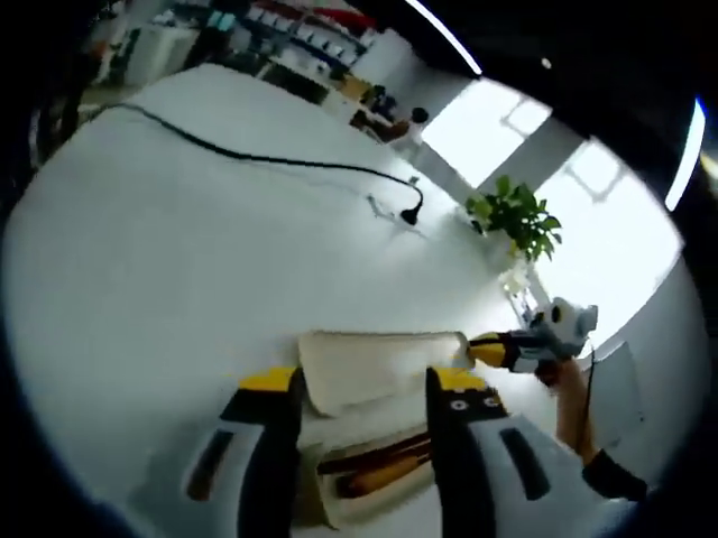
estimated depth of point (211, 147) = 7.5 in
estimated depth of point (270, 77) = 102.5 in
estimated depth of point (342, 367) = 5.9 in
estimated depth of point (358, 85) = 82.5 in
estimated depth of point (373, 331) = 7.7 in
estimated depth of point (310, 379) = 5.1 in
